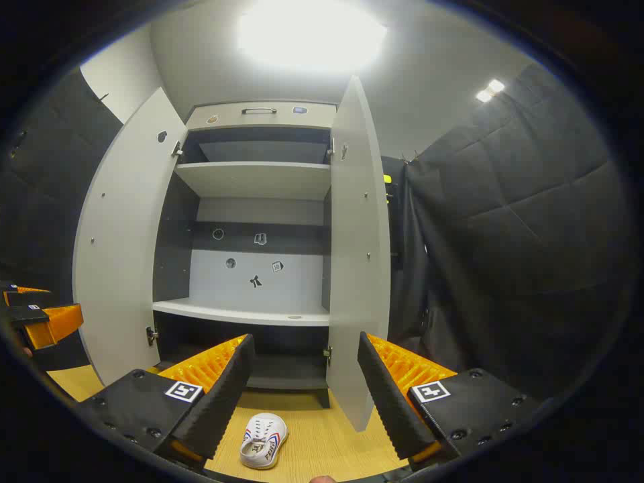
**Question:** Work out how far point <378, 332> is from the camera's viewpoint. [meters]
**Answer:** 0.219 meters

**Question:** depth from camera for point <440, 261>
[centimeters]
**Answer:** 97.7 centimeters

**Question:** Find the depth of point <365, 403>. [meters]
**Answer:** 0.199 meters

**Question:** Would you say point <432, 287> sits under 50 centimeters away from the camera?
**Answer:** No

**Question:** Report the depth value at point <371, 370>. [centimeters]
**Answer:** 10.3 centimeters

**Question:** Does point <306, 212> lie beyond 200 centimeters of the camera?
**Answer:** No

